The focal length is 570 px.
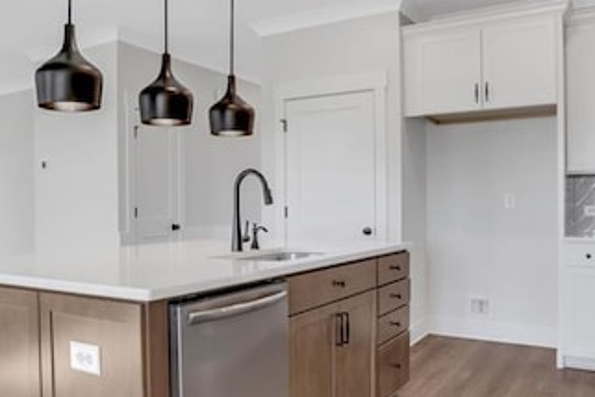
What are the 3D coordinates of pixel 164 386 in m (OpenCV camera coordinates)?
(-0.38, 0.53, 1.55)

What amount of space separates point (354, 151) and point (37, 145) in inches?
123

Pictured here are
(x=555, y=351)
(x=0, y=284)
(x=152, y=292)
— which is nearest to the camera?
(x=152, y=292)

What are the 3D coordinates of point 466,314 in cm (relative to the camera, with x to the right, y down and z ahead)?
(137, 95, 470)

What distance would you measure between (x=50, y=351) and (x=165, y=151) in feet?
12.8

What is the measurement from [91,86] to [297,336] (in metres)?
1.25

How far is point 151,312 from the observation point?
1516mm

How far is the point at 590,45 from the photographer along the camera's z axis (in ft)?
13.2

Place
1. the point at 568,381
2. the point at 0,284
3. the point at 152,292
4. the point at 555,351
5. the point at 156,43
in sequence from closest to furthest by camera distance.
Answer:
the point at 152,292
the point at 0,284
the point at 568,381
the point at 555,351
the point at 156,43

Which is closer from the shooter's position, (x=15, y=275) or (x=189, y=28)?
(x=15, y=275)

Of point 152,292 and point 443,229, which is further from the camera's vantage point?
point 443,229

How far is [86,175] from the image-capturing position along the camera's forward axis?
504 centimetres

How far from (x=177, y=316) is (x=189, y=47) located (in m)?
4.26

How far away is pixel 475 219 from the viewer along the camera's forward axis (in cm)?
466

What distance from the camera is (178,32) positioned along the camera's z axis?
4.92 meters

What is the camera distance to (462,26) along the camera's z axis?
13.5ft

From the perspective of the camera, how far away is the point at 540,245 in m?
4.44

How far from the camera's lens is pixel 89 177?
502 cm

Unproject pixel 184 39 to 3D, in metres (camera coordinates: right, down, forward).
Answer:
(-1.04, -1.44, 5.15)

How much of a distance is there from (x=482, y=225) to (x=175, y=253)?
2.89m

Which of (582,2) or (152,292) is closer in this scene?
(152,292)

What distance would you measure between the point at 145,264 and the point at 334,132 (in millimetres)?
2606

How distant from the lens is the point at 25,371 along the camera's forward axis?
5.77 ft
